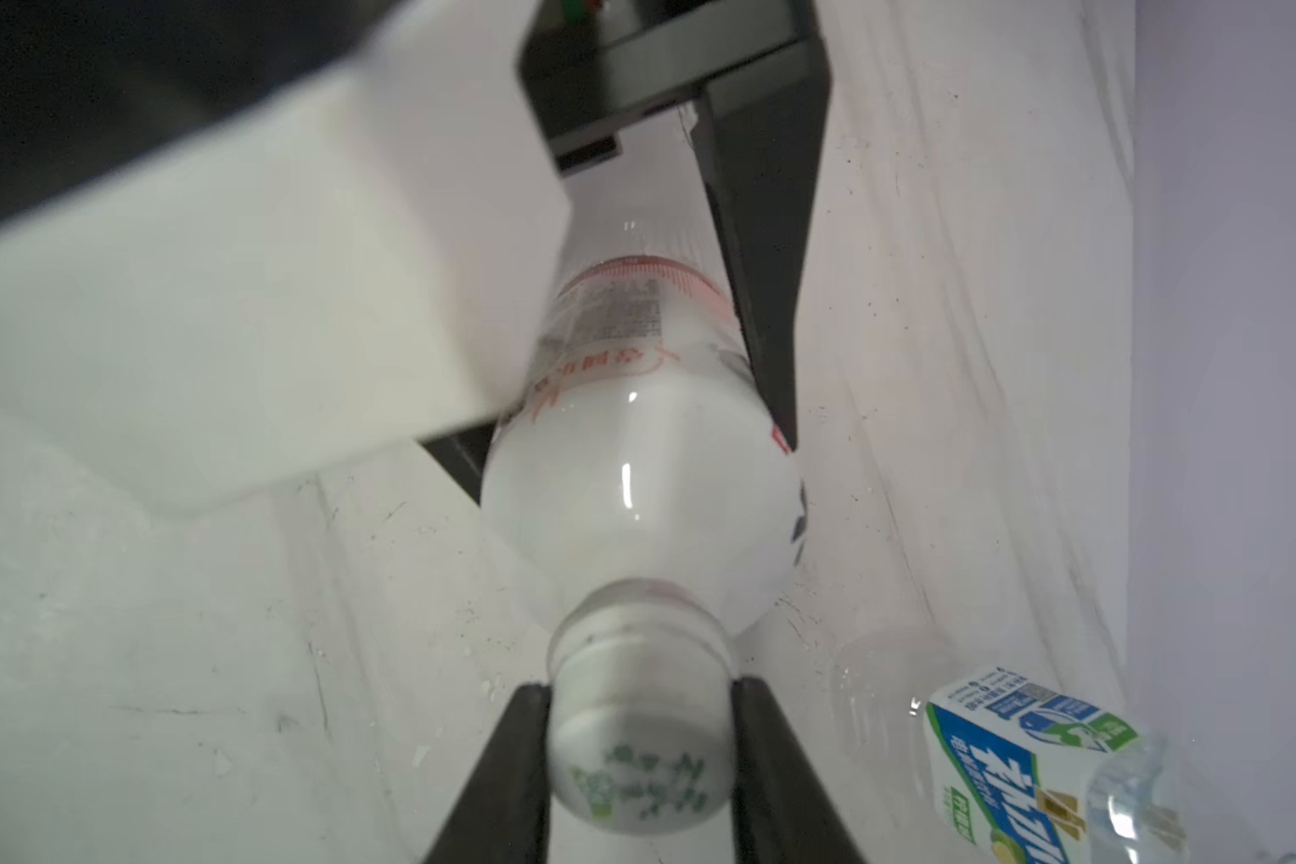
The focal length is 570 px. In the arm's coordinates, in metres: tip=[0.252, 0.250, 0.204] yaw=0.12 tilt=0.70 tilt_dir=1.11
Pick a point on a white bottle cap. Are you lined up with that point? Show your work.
White bottle cap: pixel (638, 765)
Going straight down, the gripper lands at: (639, 713)
Gap right in the image ≈ -0.007 m
Gap up in the image ≈ 0.000 m
Image right, in the arm's axes = (cos(yaw), sin(yaw)) = (cos(0.12), sin(0.12)) = (0.993, 0.120)
Image up, in the arm's axes = (-sin(yaw), cos(yaw)) = (-0.120, 0.993)
Move = gap right × image right + gap up × image up = -0.007 × (0.993, 0.120) + 0.000 × (-0.120, 0.993) = (-0.007, -0.001) m
Goal = tip + move = (0.252, 0.250) + (-0.007, -0.001) = (0.245, 0.249) m
Length of the move = √((-0.007)² + (-0.001)²) = 0.007 m
Lined up (within 0.02 m)? 0.007 < 0.02, so yes
